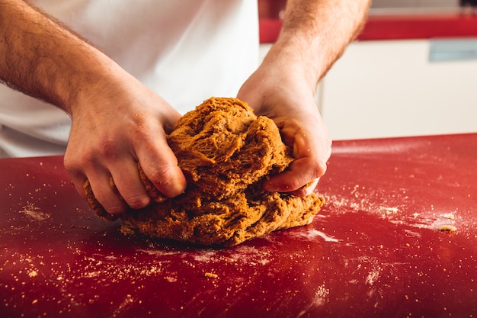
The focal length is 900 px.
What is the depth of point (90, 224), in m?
0.911
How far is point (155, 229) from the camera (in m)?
0.877
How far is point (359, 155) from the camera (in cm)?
115.3
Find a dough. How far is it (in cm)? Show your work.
Location: (222, 180)
Endpoints: (103, 216), (288, 152)
Size in pixels = √((288 - 103)² + (216 - 152)²) = 196 px
Real size ≈ 19.0 cm
Distance from the camera = focal length × real size / size in pixels = 900 × 19.0 / 196 = 87.2 cm
